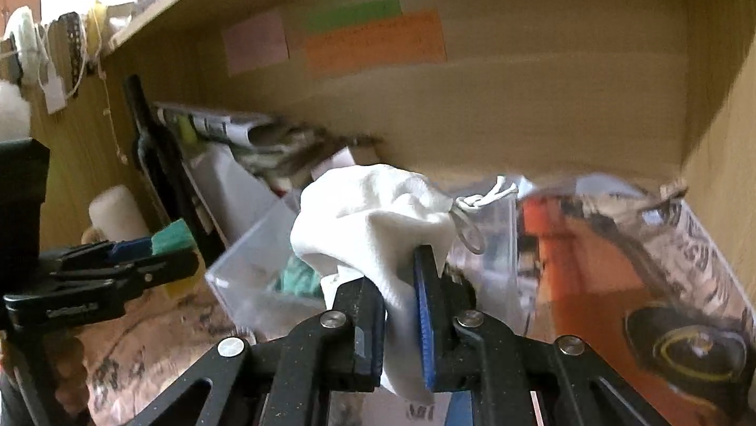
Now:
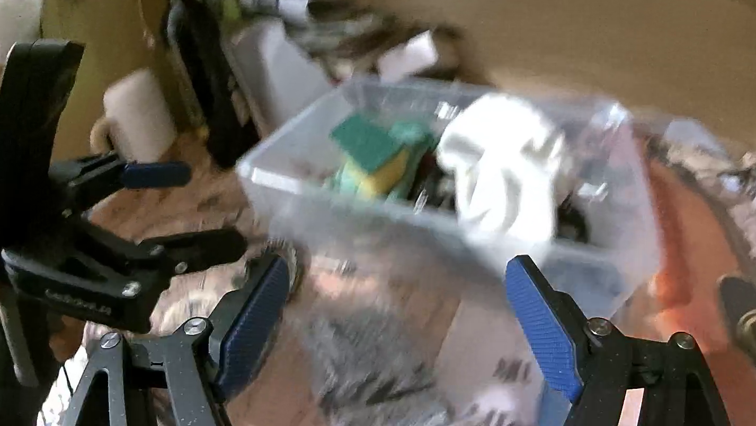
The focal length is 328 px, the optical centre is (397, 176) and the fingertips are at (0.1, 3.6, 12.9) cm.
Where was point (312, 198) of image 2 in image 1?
[263, 295]
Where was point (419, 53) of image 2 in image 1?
[344, 161]
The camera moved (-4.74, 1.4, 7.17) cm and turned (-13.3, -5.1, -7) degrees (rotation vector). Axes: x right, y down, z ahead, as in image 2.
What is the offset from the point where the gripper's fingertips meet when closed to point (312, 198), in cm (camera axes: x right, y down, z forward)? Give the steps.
Match in image 1: (263, 295)
Lens distortion: too large to triangulate
Depth by eye ≈ 18.6 cm
Right of the camera = (x − centre x) × depth / focal length = (312 − 397) × 18.6 / 328 = -4.8 cm
Down from the camera = (y − centre y) × depth / focal length = (198 − 176) × 18.6 / 328 = 1.2 cm
Offset = (right, down, depth) − fingertips = (-4.8, 1.2, 18.6) − (0.1, 3.6, 12.9) = (-4.9, -2.4, 5.7) cm
Between the fingers? no
